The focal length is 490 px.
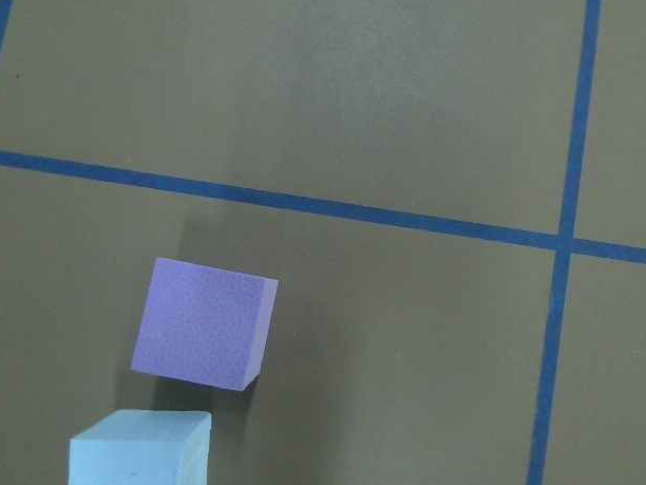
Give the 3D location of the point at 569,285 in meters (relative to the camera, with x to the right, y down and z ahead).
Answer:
(0.163, 0.029, 0.321)

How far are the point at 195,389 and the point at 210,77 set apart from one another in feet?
0.684

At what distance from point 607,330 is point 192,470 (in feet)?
0.891

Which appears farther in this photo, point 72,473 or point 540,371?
point 540,371

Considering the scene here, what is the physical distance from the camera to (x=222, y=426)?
0.315 m

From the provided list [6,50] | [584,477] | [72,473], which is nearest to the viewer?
[72,473]

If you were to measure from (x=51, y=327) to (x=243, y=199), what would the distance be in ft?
0.492

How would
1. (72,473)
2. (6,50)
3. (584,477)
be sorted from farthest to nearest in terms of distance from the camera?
(6,50) > (584,477) > (72,473)

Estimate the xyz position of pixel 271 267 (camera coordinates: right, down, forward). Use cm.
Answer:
(-3.4, 1.7, 32.3)

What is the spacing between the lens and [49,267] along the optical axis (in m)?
0.323

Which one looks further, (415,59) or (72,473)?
(415,59)

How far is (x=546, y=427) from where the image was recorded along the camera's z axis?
1.031 feet

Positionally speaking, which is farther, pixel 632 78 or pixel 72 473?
pixel 632 78

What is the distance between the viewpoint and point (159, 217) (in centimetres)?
32.6

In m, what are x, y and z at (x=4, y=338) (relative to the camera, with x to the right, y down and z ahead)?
(-0.208, 0.063, 0.319)

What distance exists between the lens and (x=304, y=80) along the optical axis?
333mm

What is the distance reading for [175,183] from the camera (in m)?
0.327

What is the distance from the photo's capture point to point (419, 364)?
318mm

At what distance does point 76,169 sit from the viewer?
0.328 metres

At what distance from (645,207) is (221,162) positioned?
11.31 inches

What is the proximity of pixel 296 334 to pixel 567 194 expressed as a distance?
0.204 metres

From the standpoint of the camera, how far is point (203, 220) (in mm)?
325

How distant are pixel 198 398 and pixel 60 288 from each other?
0.116 meters
